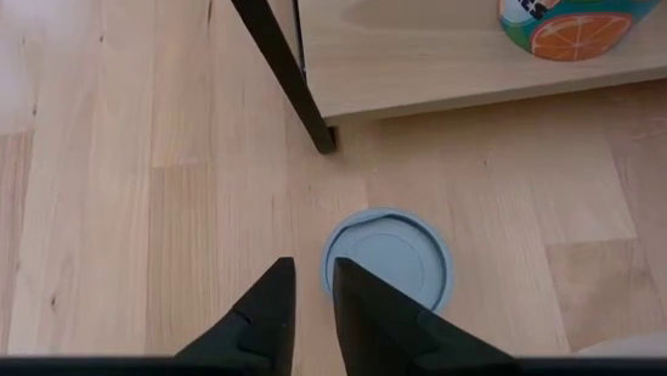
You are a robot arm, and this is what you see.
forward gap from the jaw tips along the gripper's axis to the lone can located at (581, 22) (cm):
9.9
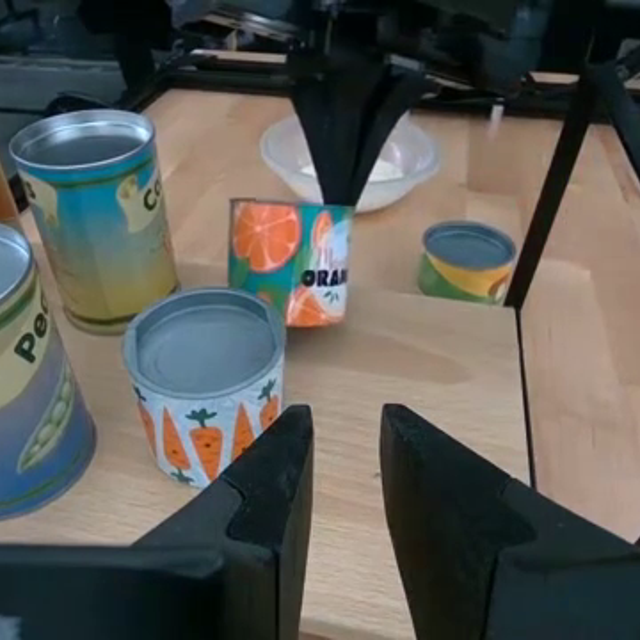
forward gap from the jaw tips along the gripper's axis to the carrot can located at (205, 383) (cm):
9.9
